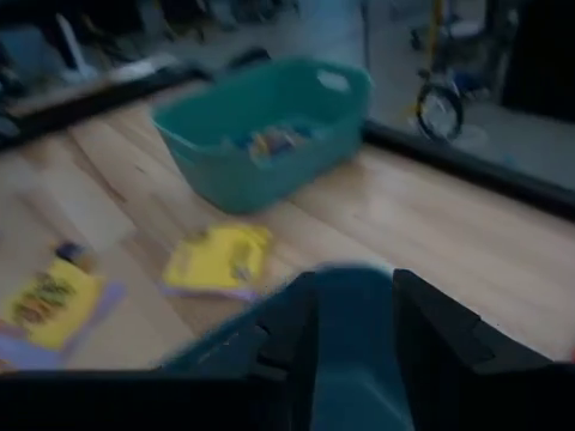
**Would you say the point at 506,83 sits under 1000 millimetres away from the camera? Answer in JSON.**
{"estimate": false}

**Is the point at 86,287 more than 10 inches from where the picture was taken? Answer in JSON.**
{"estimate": true}

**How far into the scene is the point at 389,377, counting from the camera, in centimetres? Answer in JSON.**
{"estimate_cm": 21.5}

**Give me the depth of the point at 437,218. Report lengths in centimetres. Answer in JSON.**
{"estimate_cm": 33.3}

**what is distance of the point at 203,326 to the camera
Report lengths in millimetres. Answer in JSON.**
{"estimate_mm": 278}

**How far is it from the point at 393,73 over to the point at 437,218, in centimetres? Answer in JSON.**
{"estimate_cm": 277.7}

